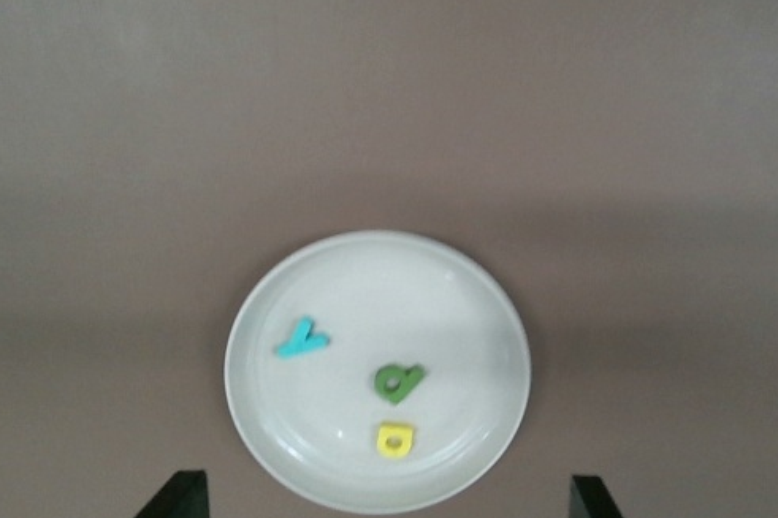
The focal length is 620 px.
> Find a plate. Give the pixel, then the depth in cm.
[447, 295], 40.5 cm
